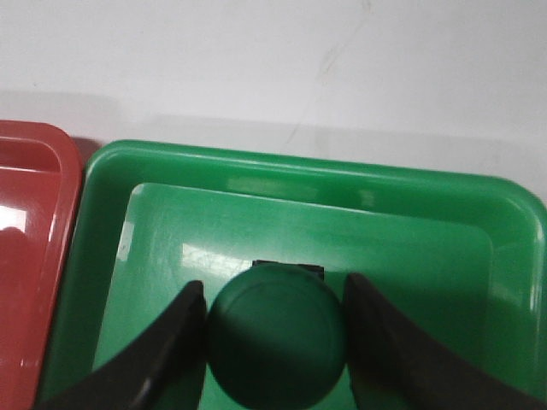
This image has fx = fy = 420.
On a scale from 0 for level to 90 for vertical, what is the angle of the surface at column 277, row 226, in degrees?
1
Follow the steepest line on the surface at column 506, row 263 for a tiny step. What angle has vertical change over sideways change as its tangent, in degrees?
66
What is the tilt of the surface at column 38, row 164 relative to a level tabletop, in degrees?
66
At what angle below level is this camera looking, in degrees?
74
